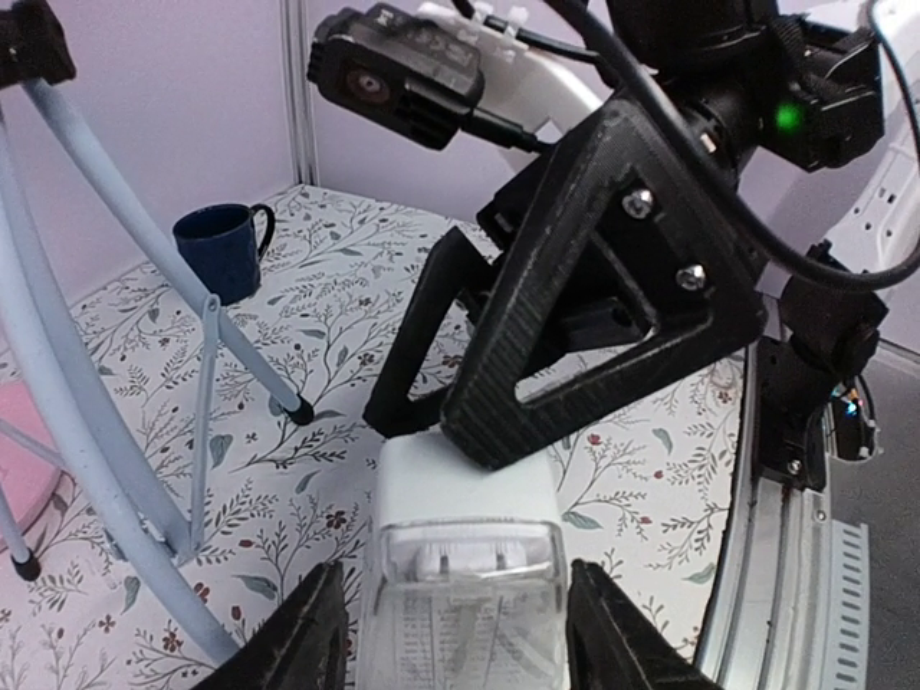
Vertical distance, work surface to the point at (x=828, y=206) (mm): 137
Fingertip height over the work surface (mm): 181
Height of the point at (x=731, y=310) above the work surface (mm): 225
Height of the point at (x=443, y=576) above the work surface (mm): 189
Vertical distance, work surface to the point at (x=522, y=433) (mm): 207
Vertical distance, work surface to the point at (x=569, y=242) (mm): 237
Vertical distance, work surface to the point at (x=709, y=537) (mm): 0
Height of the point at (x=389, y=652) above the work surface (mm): 164
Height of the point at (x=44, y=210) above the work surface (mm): 119
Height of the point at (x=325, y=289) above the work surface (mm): 0
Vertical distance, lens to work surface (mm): 279
